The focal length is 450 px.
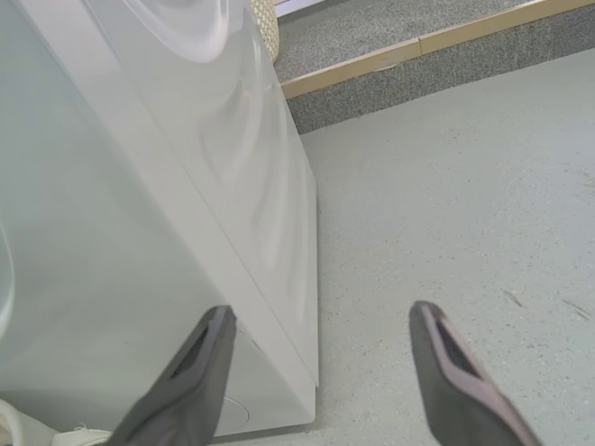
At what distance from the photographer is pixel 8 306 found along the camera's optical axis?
0.33 m

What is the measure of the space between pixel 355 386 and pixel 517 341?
188 mm

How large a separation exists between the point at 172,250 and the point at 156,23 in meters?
0.15

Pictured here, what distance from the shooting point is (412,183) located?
28.99 inches

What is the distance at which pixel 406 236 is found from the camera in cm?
65.1

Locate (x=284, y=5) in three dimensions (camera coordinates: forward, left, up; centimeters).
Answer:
(112.6, 3.3, 53.2)

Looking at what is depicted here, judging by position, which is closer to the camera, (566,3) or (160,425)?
(160,425)

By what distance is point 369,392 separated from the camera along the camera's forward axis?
0.49 metres

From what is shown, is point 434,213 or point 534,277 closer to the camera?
point 534,277

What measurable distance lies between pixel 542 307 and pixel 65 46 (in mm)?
513

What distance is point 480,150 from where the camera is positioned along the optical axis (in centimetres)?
74.3

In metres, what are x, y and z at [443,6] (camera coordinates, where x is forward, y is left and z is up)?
(0.922, -0.299, 0.444)

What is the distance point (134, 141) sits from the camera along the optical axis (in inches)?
9.95

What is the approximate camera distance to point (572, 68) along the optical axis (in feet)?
2.73

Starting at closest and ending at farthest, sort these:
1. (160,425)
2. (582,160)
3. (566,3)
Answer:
(160,425) → (582,160) → (566,3)

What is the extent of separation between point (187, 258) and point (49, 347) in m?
0.16

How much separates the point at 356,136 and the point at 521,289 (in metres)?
0.48

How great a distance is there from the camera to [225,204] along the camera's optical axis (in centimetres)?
35.7

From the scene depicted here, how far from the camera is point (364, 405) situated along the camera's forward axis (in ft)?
1.55

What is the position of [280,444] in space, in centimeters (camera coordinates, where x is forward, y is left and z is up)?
(46.8, 1.9, -24.2)

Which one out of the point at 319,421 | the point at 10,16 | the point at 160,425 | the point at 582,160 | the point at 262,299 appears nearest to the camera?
the point at 160,425

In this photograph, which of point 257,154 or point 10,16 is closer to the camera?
point 10,16

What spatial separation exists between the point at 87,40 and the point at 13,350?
262 mm
